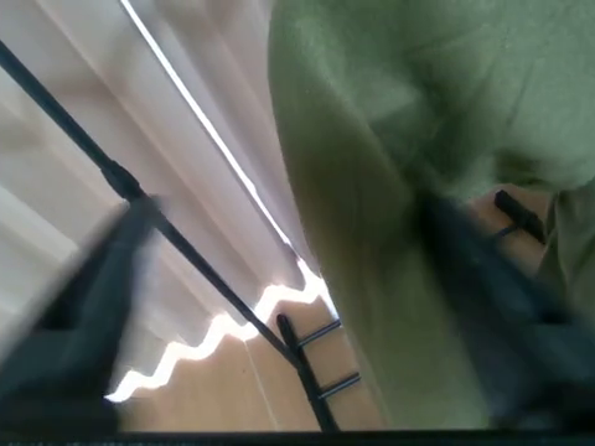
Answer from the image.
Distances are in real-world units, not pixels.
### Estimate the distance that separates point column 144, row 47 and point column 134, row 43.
Around 1.7 cm, point to point.

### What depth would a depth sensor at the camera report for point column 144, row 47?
About 67.2 cm.

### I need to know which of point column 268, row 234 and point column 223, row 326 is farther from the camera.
Point column 223, row 326 is more distant.

